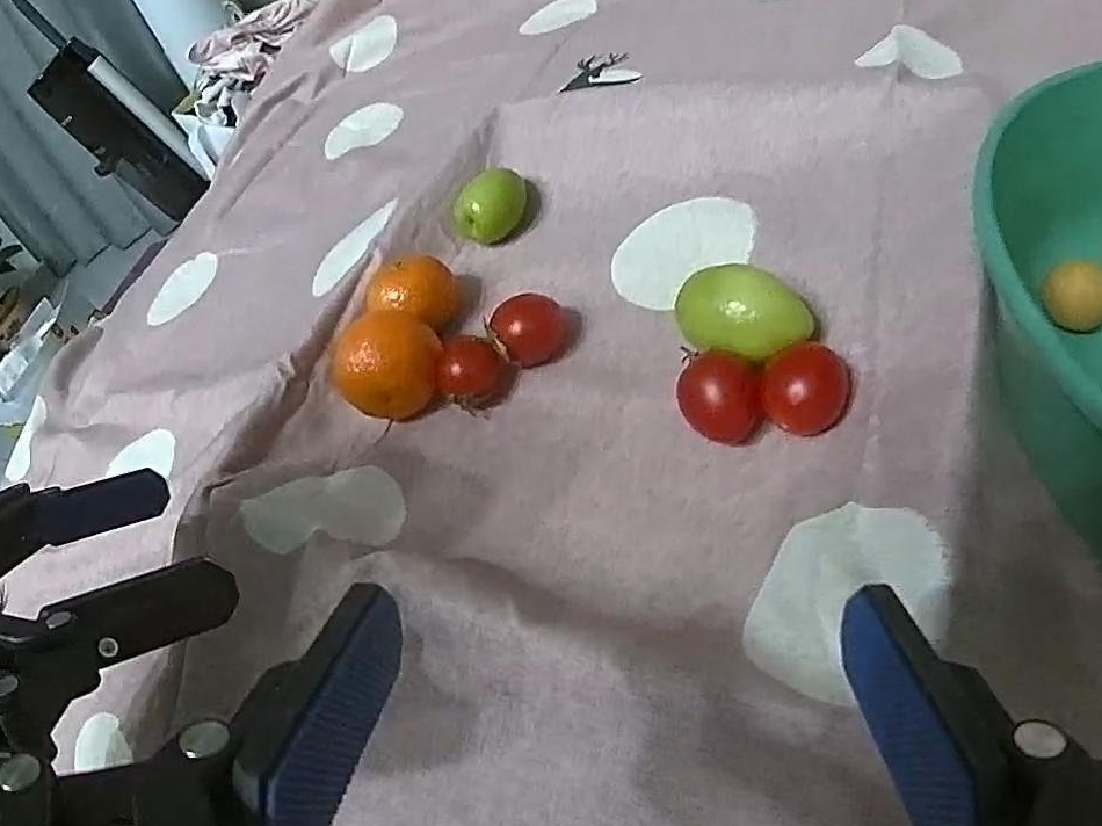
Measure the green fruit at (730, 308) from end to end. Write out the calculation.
Real span ≈ 4.9 cm
Edge pixels: (676, 297), (814, 326)
Apparent span = sqrt((814 - 676)^2 + (326 - 297)^2) = 141 px
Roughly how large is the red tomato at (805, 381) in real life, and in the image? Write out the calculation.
Real span ≈ 3.0 cm
Edge pixels: (805, 342), (805, 435)
Apparent span = 435 - 342 = 93 px
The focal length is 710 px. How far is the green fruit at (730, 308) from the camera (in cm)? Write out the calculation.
Depth = focal length * real span / apparent span = 710 * 4.9 / 141 = 24.7 cm
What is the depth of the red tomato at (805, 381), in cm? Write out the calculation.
Depth = focal length * real span / apparent span = 710 * 3.0 / 93 = 22.9 cm
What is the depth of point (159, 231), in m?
1.627
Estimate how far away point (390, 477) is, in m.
0.278
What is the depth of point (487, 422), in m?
0.281
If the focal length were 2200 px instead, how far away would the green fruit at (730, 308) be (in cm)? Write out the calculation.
Depth = focal length * real span / apparent span = 2200 * 4.9 / 141 = 76.5 cm
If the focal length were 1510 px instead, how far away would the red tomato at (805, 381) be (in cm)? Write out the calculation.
Depth = focal length * real span / apparent span = 1510 * 3.0 / 93 = 48.7 cm
